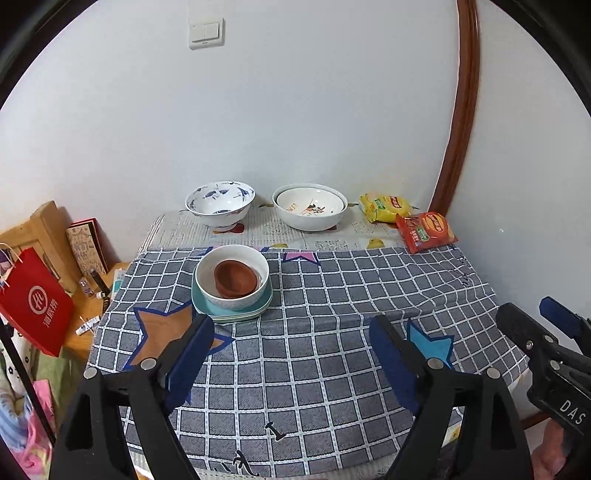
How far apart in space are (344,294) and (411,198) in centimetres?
55.1

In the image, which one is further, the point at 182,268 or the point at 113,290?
the point at 113,290

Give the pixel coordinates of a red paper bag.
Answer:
[35, 301]

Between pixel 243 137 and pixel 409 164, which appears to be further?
pixel 409 164

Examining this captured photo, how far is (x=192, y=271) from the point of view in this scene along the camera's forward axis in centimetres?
44.0

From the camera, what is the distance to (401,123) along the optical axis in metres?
0.560

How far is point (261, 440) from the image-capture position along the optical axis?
0.225 m

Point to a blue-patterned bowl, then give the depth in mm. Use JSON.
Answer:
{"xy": [220, 202], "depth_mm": 613}

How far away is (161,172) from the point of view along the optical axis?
0.558 metres

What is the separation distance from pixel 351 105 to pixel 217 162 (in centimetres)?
41.1

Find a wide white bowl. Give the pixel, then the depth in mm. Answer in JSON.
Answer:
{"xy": [310, 206], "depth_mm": 652}

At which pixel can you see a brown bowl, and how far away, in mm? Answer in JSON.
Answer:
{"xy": [235, 277], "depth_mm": 379}

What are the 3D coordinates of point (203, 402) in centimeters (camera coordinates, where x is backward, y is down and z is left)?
(-25.7, 20.7, 12.6)

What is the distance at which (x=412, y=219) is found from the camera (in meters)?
0.545

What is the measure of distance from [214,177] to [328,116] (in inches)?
14.45

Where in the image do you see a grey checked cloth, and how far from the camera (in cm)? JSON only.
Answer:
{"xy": [332, 295], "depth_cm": 42.8}

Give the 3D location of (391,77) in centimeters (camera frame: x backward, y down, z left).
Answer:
(-45.9, -52.4, -29.1)

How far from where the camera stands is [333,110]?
0.526m

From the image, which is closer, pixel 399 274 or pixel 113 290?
pixel 399 274

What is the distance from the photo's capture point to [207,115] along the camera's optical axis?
1.595 feet

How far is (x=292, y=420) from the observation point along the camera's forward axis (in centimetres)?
25.1

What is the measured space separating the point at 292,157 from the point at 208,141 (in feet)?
0.802
